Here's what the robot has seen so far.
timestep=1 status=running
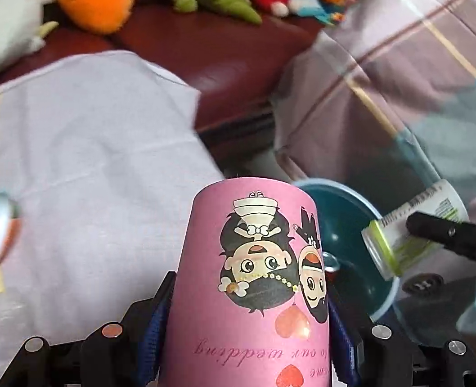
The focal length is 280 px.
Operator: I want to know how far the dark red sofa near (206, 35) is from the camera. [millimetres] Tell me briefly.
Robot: Its depth is about 636 mm.
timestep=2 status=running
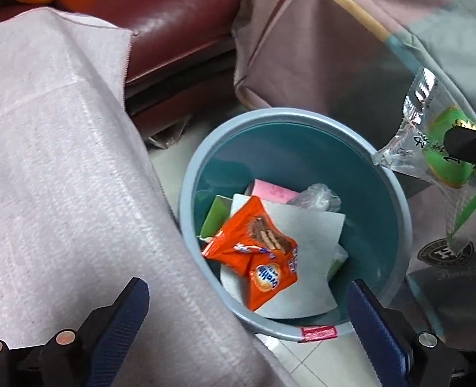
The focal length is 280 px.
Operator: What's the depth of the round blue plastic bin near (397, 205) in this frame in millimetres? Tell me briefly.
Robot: Its depth is about 262 mm.
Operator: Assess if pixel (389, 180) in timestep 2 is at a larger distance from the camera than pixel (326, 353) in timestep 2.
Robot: No.
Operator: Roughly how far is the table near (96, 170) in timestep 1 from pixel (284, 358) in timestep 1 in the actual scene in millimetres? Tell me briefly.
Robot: Straight line: 266 mm.
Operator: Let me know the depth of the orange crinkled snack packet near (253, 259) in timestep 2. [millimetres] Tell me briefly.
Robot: It's about 255 mm away.
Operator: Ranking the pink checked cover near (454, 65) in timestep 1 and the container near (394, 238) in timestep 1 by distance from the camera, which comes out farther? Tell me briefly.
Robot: The more distant is the pink checked cover.
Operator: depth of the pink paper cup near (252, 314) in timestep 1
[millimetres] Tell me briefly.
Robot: Roughly 75 mm from the viewpoint.
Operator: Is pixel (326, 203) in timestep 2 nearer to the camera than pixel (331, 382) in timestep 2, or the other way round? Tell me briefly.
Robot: Pixel (326, 203) in timestep 2, it seems.
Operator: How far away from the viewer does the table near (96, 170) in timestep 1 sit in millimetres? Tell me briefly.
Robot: Approximately 265 mm.
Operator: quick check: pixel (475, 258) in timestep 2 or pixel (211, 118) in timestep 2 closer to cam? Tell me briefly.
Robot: pixel (475, 258) in timestep 2
